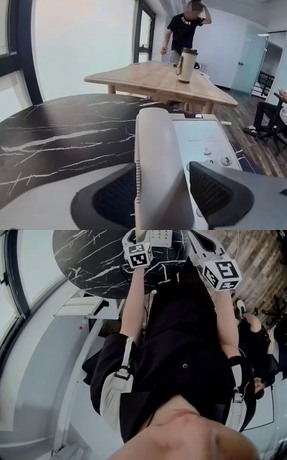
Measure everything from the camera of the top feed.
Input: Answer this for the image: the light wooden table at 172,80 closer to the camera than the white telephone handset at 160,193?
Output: No
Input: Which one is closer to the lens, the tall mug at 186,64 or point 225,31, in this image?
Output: The tall mug at 186,64
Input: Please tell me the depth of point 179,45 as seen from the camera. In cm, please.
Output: Approx. 146.9 cm
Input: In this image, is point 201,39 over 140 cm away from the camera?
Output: Yes
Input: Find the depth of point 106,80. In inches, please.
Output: Approx. 20.5 in
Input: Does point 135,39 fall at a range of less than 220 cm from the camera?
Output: Yes
